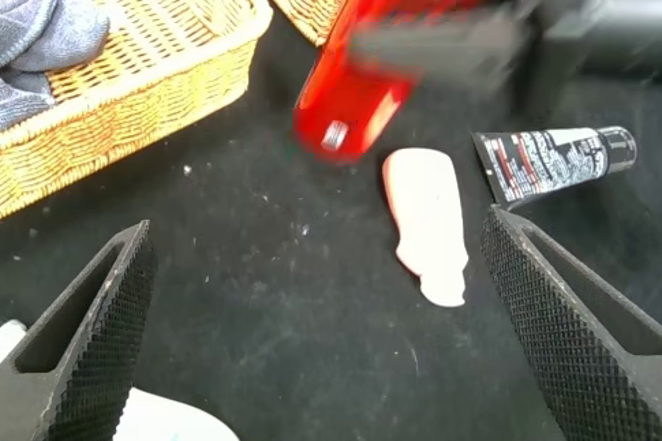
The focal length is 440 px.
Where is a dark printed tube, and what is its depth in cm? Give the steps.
Position in the image: (554, 154)
Edge pixels: (485, 170), (633, 162)
Apparent size = √((633 - 485)² + (170 - 162)²) = 148 px
True size ≈ 12.9 cm
Distance from the camera = focal length × true size / apparent size = 440 × 12.9 / 148 = 38.4 cm
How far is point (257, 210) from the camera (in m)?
0.299
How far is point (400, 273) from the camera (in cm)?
31.1
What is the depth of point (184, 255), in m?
0.275
